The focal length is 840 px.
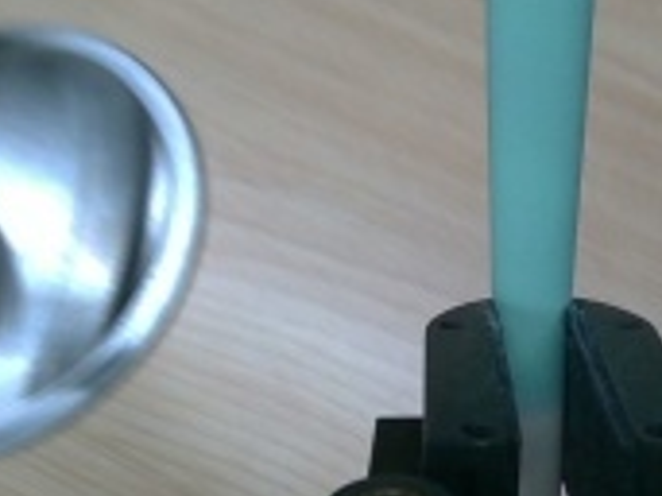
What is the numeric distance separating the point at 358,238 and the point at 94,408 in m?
0.088

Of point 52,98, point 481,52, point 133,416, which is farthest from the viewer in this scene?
point 52,98

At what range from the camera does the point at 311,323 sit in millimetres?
242

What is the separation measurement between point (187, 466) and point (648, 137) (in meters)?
0.161

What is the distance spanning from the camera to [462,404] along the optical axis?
0.264 feet

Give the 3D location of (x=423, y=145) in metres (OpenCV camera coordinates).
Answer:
(0.029, -0.031, 0.257)

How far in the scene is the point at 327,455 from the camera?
225mm

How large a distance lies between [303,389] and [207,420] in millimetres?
28

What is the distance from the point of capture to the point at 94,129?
28.1 centimetres

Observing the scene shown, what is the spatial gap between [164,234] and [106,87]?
0.189 feet

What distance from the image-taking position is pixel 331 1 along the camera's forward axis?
0.943 ft

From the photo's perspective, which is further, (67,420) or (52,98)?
(52,98)

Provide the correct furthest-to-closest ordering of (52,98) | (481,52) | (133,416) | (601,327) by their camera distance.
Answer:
1. (52,98)
2. (481,52)
3. (133,416)
4. (601,327)

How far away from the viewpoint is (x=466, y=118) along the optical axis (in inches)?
10.14

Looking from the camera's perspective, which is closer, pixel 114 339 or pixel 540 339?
pixel 540 339

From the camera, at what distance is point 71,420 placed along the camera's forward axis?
0.807 ft

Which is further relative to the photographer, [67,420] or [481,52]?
[481,52]

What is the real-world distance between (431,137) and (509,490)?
0.630 ft

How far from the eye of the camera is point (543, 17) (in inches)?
3.11

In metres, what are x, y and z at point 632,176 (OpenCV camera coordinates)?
(0.088, -0.021, 0.237)

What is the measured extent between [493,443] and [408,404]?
154mm

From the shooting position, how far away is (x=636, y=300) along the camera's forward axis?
22.2cm

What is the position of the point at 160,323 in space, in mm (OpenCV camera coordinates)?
(-48, 22, 251)
